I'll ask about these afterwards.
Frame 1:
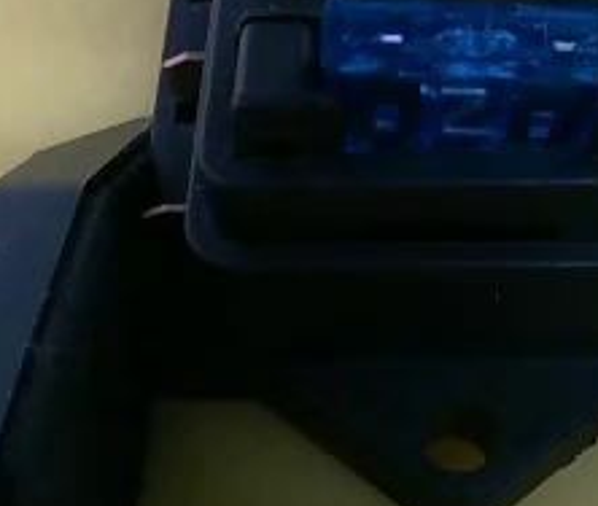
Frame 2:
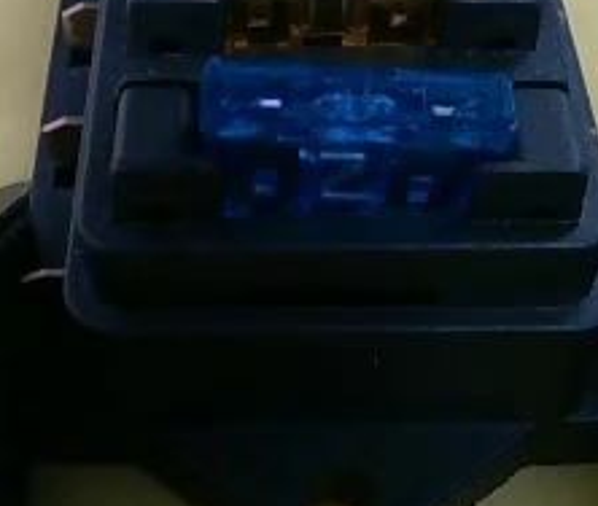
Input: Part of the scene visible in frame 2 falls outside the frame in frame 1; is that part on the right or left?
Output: Right
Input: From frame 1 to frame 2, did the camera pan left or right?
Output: Right
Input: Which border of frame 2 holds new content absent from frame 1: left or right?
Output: Right
